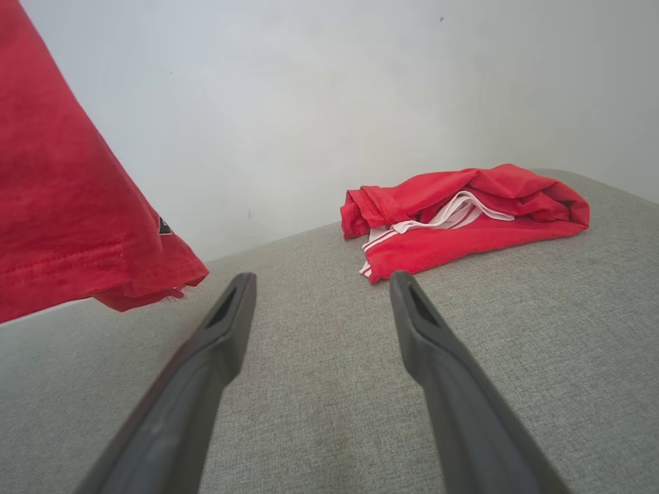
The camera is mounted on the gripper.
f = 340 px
From where the picture was taken, the surface at [547, 274] is about 0.24 m away.
The additional distance from the camera to the surface at [561, 327], beyond the surface at [646, 372], is 0.04 m.
Straight-line distance, the surface at [547, 274] to the surface at [561, 327]: 0.05 m.
Between the surface at [74, 330] and the surface at [546, 79], the greater distance from the camera belongs to the surface at [546, 79].
